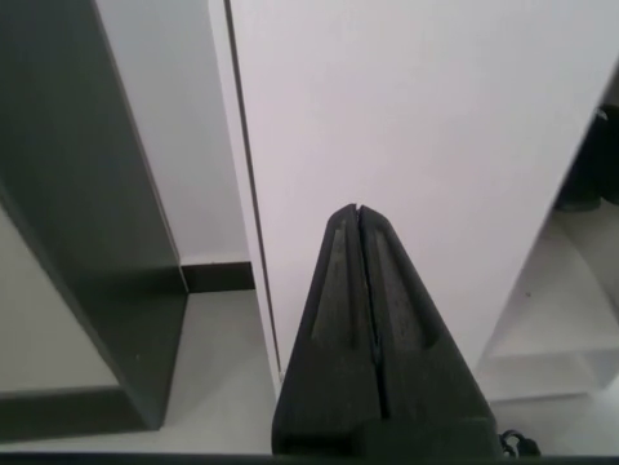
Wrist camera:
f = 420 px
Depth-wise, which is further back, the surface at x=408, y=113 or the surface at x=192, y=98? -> the surface at x=192, y=98
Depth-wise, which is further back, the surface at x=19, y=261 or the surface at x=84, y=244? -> the surface at x=84, y=244
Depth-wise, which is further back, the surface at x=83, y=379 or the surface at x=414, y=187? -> the surface at x=83, y=379
